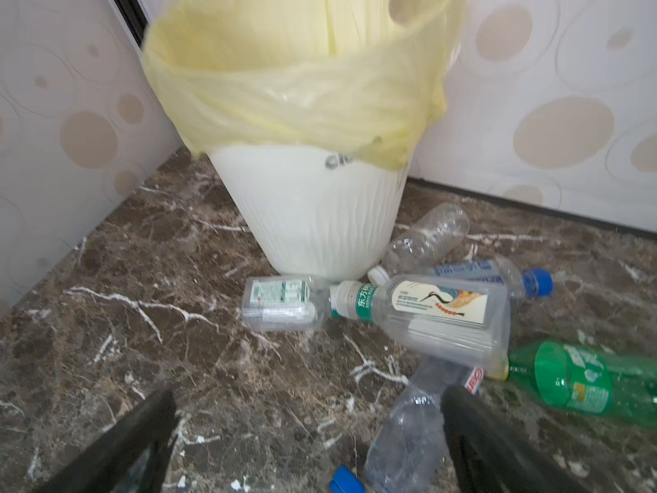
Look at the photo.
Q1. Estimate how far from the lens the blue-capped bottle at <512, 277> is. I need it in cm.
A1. Approx. 34.0 cm

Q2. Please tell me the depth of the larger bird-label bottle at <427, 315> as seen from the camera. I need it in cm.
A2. Approx. 25.1 cm

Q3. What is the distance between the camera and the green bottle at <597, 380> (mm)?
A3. Approx. 275 mm

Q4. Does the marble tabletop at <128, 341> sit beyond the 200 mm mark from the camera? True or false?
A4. True

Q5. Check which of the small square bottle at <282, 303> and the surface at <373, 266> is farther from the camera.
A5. The surface at <373, 266>

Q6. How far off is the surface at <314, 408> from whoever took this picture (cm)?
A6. Approx. 32.9 cm

